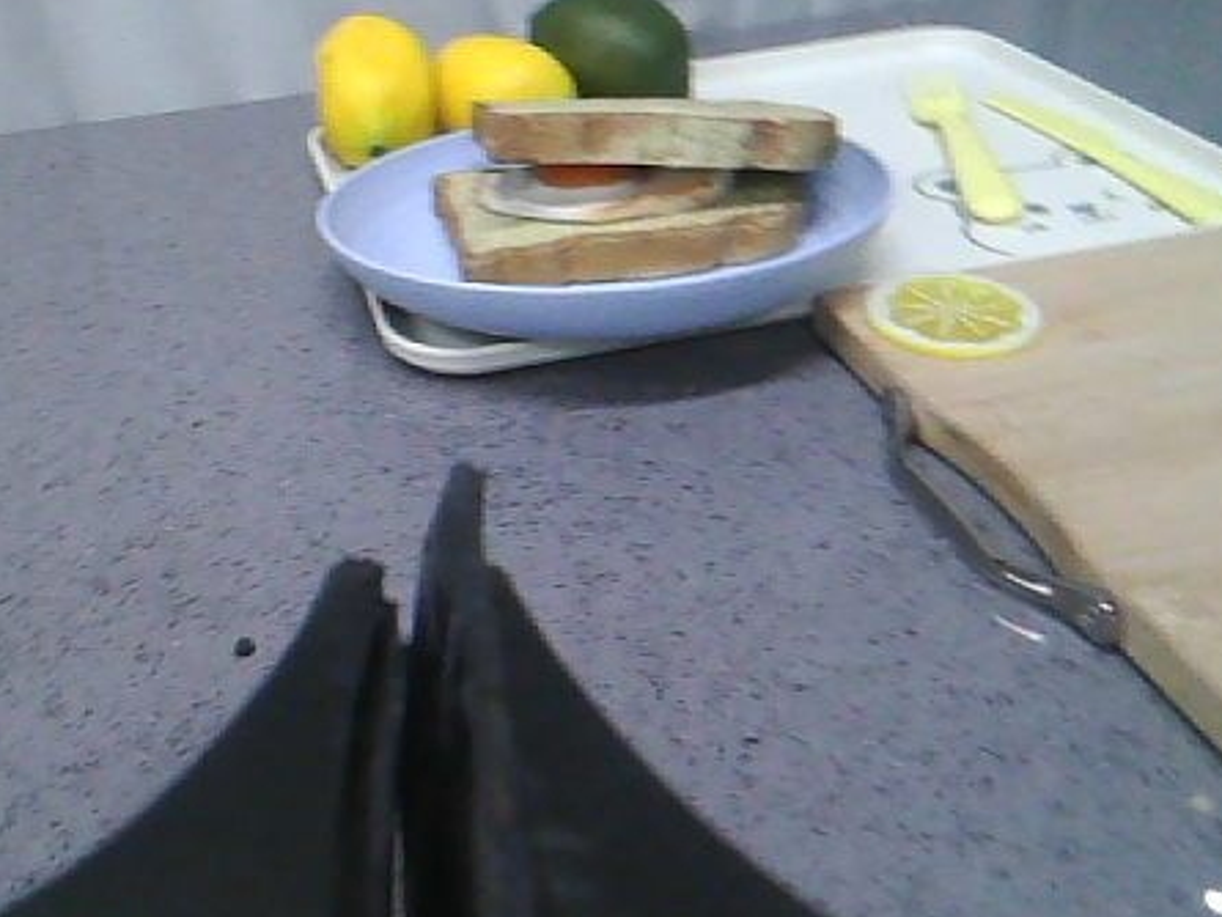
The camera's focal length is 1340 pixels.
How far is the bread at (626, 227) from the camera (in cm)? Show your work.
Real size ≈ 13.6 cm
Edge pixels: (446, 227), (800, 227)
Size in the image = 800 − 446 = 354 px
Distance = focal length × real size / size in the image = 1340 × 13.6 / 354 = 51.5 cm
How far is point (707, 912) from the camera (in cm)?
6.8
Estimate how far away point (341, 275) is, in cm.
58.2
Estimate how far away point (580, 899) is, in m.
0.069
